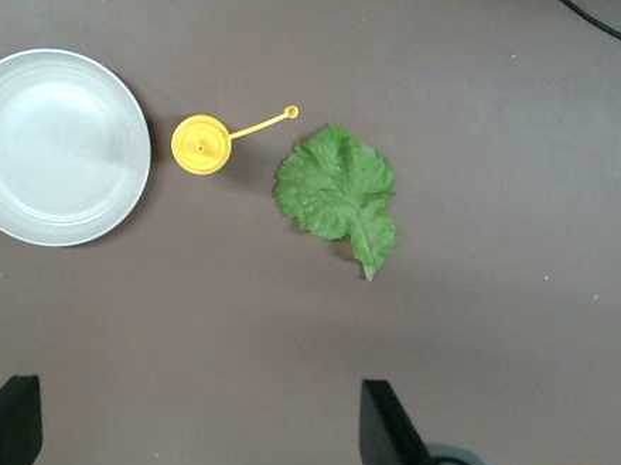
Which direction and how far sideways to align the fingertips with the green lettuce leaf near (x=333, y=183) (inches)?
right by 4.4
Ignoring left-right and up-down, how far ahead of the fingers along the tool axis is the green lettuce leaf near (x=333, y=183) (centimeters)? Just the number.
41.8
